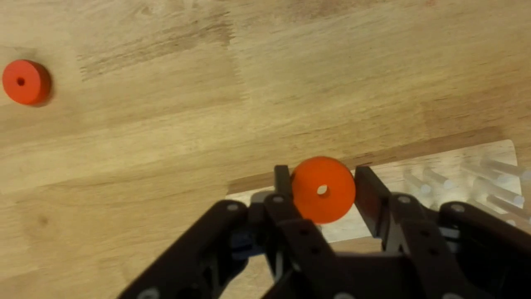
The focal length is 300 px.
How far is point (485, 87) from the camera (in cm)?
22.4
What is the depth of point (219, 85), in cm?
24.5
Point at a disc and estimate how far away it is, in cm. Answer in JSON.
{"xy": [325, 208], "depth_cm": 16.2}
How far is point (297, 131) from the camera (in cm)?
24.3
